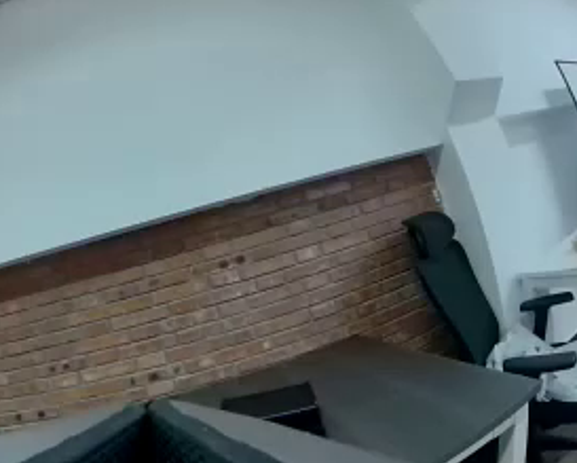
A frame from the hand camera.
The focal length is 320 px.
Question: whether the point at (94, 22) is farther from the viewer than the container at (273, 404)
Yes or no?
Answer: Yes

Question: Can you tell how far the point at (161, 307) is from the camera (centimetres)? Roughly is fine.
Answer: That's 113 centimetres.

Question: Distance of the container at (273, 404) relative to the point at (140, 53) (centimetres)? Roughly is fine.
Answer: 136 centimetres

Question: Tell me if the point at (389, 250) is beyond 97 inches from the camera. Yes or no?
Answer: No

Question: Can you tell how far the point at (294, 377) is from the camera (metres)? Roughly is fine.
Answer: The depth is 1.08 metres.

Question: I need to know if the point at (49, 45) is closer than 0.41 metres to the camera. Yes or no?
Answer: No

